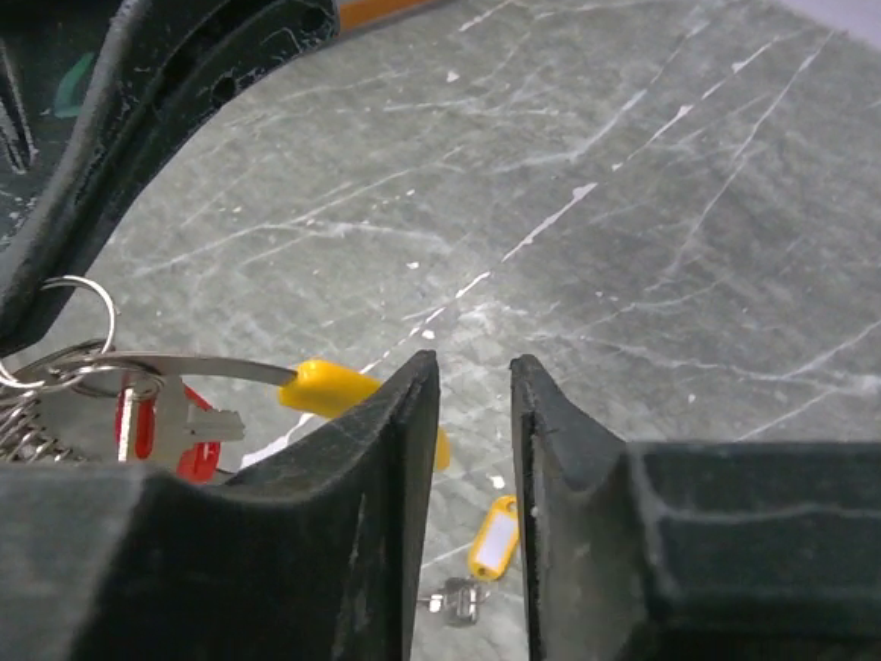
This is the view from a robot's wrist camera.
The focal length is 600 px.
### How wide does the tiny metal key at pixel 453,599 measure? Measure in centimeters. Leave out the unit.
2.7

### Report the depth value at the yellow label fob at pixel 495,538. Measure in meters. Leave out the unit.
0.340

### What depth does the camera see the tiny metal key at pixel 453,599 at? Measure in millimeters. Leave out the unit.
328

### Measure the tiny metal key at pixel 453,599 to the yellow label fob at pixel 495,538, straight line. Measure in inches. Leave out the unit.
1.5

